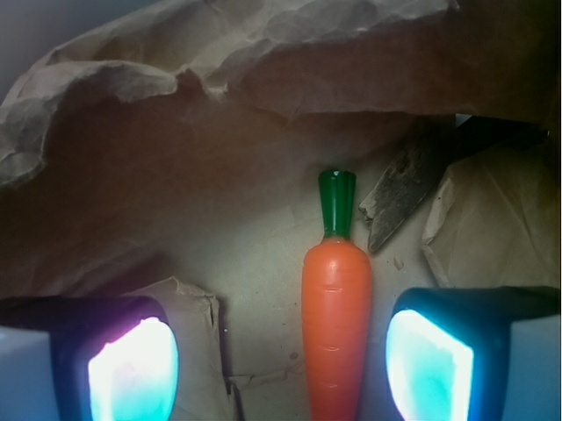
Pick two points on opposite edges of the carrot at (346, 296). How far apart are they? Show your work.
Actual size ~ 2.8 cm
Opposite edges: (302, 296), (371, 296)
Size in the image = 371 - 302 = 69 px
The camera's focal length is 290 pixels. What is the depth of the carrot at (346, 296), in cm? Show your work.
Depth = focal length * actual size / size in the image = 290 * 2.8 / 69 = 11.8 cm
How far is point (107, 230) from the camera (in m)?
0.131
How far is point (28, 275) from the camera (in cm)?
11.6
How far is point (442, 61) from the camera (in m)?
0.070
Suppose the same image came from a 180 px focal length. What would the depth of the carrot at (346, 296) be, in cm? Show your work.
Depth = focal length * actual size / size in the image = 180 * 2.8 / 69 = 7.3 cm
